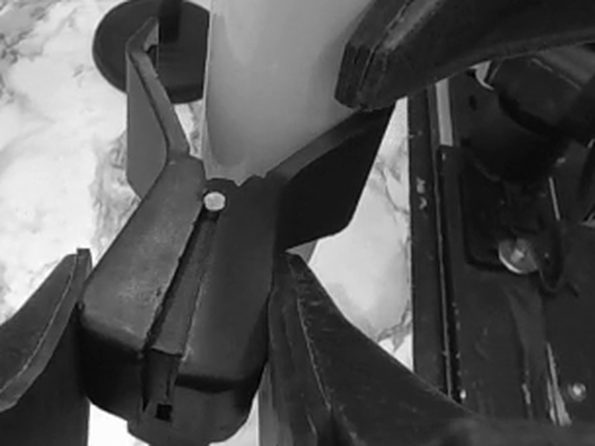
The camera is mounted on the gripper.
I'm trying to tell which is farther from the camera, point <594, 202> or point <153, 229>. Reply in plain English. Point <594, 202> is further.
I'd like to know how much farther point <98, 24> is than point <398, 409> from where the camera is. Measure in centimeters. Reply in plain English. About 52 cm further away.
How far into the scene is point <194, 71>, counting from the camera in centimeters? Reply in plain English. I'd estimate 57 cm.
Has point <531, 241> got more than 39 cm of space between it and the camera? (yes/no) Yes.
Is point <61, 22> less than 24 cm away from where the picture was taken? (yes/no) No.
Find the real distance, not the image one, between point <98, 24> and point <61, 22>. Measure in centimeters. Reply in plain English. 3 cm
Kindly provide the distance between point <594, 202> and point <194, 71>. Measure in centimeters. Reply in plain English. Just about 32 cm.
